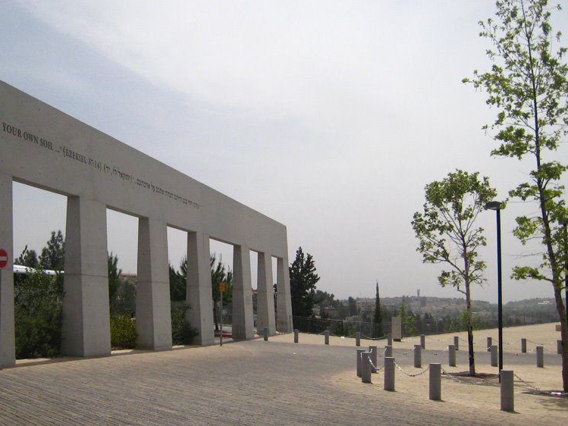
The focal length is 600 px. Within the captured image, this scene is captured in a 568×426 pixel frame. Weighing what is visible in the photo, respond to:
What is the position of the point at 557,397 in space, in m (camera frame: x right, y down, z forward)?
(5.91, 4.01, 13.00)

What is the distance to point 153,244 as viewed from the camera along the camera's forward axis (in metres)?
22.8

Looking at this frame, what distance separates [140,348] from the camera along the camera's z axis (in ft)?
73.3

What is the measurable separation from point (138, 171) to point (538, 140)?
546 inches

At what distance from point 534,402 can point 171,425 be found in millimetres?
7855

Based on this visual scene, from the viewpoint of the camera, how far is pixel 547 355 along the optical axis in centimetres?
2675

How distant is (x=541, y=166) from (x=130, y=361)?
1211 centimetres

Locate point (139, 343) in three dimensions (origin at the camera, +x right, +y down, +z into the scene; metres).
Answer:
(-5.53, 5.02, 22.38)

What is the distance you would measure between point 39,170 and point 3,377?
6.59 m

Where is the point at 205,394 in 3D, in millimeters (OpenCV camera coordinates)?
(-1536, 3537, 11364)

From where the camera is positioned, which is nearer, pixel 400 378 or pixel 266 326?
pixel 400 378

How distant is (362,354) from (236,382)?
3.35 metres

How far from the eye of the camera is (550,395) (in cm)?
1329

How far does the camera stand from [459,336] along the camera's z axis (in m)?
39.5

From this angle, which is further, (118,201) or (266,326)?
(266,326)

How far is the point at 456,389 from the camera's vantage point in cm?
1415

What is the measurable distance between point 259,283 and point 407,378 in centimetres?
2199

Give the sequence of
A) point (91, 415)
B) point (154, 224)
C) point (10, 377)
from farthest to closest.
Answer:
point (154, 224) → point (10, 377) → point (91, 415)

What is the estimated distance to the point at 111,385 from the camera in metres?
11.9

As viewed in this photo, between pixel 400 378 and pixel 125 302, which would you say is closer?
pixel 400 378

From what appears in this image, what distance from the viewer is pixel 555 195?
14.2 m

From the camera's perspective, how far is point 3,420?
8.00 m

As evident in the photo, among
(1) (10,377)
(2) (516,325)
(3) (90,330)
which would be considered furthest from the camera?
(2) (516,325)
